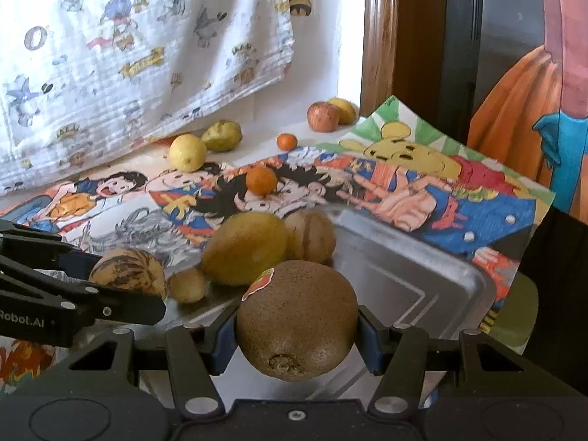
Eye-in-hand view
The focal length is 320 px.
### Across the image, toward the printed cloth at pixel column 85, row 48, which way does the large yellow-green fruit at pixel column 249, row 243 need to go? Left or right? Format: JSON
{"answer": "left"}

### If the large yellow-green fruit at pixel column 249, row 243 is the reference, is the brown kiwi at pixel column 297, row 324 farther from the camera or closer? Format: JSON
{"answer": "closer"}

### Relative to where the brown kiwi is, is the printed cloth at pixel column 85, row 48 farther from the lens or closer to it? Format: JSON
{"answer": "farther"}

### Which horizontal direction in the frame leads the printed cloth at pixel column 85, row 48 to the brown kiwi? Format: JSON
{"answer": "right"}

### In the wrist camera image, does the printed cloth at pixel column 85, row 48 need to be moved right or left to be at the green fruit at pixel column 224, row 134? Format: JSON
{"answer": "right"}

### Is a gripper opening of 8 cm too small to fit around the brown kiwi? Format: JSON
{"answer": false}

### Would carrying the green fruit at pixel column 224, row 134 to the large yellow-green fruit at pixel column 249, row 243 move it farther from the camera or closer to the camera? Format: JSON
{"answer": "closer"}

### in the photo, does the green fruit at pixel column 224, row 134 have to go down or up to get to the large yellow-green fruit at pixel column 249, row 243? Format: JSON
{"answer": "down"}

